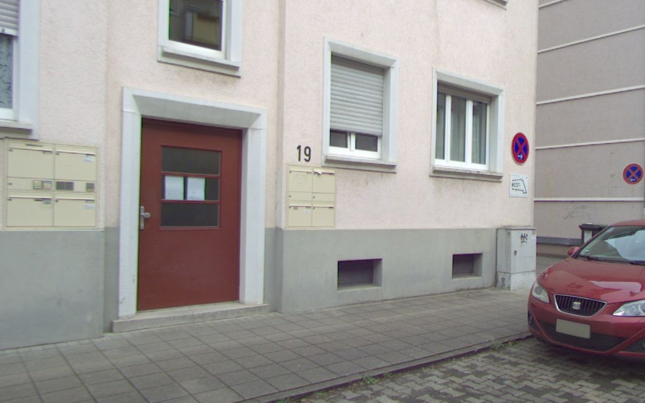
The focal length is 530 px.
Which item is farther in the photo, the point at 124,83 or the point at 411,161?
the point at 411,161

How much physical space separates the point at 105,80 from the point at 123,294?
85.6 inches

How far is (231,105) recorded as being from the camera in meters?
6.54

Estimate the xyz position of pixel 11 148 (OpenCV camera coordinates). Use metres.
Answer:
(-2.86, -0.47, 5.23)

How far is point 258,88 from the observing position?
682cm

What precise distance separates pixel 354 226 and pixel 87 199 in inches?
134

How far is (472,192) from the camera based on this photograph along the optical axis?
893 cm

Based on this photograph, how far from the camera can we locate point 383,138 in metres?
7.98

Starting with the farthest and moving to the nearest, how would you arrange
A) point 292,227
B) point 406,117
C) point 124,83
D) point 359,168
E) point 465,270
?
1. point 465,270
2. point 406,117
3. point 359,168
4. point 292,227
5. point 124,83

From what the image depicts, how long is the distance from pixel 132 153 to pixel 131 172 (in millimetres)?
191

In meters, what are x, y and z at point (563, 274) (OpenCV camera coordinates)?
(2.44, 0.71, 5.09)

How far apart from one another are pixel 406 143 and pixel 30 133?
16.1 feet

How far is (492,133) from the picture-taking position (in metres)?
9.48

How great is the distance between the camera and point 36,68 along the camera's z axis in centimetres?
532

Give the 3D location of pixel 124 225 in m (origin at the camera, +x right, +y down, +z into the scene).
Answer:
(-2.09, 0.25, 5.84)

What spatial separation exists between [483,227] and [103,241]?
6.12 metres

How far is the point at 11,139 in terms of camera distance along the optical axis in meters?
5.23

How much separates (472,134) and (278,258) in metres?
4.42

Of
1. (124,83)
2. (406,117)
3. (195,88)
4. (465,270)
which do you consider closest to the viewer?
(124,83)

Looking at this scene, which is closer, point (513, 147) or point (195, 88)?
point (195, 88)

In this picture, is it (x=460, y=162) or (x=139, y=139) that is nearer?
(x=139, y=139)

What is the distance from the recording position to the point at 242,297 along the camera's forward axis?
6.81 metres

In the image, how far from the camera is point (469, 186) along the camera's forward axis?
29.1ft
